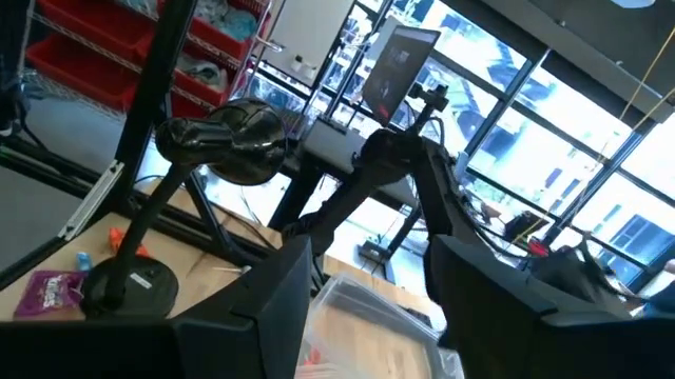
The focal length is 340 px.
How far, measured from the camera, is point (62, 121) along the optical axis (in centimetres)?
219.8

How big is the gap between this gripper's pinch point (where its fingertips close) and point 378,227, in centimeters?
323.4

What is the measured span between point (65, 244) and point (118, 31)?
2038mm

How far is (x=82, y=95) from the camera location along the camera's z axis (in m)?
2.11

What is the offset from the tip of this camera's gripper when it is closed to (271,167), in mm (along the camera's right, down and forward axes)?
(-111, -49, 364)

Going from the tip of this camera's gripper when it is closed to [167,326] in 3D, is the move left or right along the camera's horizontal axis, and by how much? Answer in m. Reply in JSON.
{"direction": "left", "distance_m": 0.029}

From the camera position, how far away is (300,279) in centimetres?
8.6

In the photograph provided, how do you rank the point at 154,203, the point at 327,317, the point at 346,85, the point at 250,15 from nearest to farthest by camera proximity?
1. the point at 154,203
2. the point at 327,317
3. the point at 250,15
4. the point at 346,85

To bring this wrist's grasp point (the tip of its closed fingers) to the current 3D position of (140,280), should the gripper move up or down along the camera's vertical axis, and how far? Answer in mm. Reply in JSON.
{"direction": "down", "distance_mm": 121}

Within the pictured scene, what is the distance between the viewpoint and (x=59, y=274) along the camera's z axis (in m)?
0.48

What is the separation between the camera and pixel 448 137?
3.89 metres

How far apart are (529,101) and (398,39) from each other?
9.925ft

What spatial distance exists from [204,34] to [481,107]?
9.629 ft

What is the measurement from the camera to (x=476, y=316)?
0.255 ft

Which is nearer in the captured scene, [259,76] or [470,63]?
[259,76]

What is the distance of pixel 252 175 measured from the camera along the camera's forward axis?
45.7cm

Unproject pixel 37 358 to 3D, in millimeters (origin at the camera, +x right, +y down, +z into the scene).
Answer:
(-32, 18, 35)

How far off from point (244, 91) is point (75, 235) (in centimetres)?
231.0

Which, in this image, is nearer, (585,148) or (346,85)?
(346,85)

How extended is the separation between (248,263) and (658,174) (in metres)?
5.12

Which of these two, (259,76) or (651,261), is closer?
(259,76)

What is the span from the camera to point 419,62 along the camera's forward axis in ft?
3.40

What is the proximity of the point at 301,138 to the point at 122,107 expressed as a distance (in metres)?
1.56

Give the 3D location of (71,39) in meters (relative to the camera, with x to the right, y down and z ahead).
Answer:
(-1.737, -0.956, 2.150)

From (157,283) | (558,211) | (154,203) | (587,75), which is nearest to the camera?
(154,203)

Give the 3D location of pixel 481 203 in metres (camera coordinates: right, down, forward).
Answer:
(1.081, 0.111, 2.692)

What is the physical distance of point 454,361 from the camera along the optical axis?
724mm
